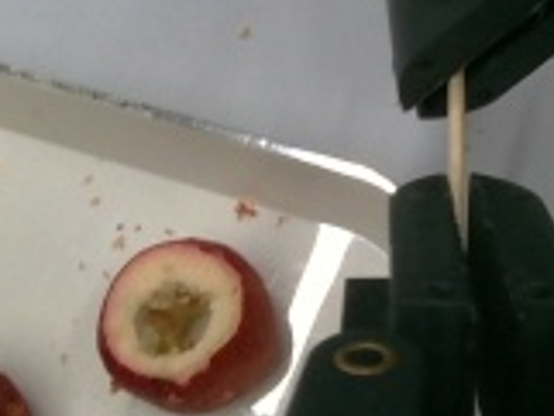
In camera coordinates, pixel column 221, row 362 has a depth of 5.1 inches.
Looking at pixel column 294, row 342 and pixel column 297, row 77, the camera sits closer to pixel column 294, row 342.
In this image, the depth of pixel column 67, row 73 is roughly 7.1 inches.
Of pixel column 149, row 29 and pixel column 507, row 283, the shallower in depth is pixel column 507, row 283.
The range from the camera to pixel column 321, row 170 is 5.5 inches.
